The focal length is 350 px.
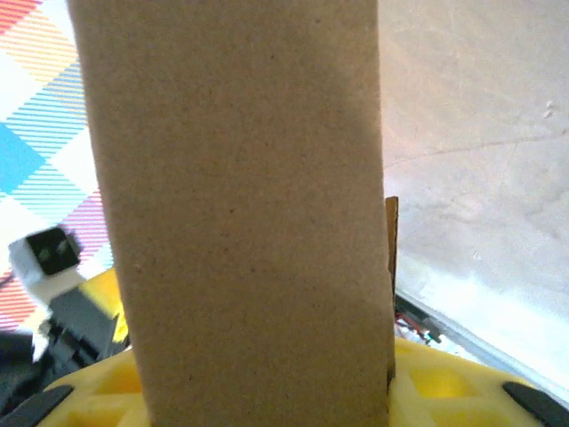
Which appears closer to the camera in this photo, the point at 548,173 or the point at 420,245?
the point at 548,173

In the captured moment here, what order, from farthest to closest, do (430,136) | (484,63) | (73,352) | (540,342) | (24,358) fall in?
(24,358) > (73,352) > (540,342) > (430,136) > (484,63)

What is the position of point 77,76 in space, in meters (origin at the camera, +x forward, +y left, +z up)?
(0.602, 0.353, 0.241)

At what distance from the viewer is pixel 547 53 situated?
9.9cm

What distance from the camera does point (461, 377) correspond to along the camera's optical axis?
6.4 centimetres

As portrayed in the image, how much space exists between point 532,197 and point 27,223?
2.418 ft

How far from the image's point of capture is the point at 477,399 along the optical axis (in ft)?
0.188

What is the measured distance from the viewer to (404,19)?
128mm

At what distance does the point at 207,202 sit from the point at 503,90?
115mm

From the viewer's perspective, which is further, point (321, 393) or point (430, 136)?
point (430, 136)

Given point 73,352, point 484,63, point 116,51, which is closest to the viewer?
point 116,51

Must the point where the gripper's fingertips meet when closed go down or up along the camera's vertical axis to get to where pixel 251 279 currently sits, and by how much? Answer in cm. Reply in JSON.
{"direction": "up", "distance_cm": 2.4}

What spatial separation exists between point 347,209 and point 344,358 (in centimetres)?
2.6

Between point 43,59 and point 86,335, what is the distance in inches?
21.10

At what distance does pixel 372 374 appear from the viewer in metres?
0.060

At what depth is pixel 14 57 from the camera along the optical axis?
565mm

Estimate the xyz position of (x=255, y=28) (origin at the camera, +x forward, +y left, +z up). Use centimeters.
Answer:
(5.3, 0.4, 2.9)

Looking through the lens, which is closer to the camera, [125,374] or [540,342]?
[125,374]

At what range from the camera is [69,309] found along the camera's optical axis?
261 mm

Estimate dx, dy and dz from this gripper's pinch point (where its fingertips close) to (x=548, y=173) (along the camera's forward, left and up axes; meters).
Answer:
(0.038, -0.100, 0.051)

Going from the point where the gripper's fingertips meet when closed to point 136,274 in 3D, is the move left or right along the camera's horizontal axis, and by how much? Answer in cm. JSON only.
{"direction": "left", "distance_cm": 2.5}

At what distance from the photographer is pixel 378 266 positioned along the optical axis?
61 millimetres

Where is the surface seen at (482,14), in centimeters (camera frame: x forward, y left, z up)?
(10.5, -6.1, 6.0)

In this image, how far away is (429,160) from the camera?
7.23 inches

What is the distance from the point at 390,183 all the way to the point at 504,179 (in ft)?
0.305

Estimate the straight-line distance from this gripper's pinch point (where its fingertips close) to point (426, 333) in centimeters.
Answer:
46.8

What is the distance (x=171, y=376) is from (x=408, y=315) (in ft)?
1.684
